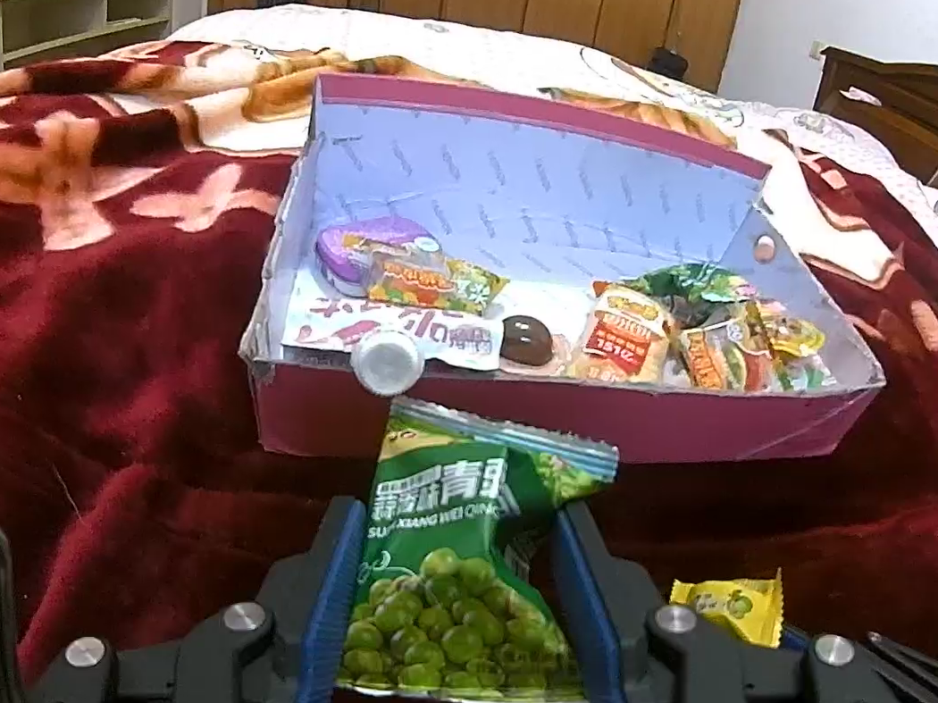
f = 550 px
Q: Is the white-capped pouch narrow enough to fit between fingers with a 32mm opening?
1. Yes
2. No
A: 1
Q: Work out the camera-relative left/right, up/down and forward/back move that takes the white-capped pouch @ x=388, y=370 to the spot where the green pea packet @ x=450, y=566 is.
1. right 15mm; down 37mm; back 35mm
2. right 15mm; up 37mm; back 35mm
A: 1
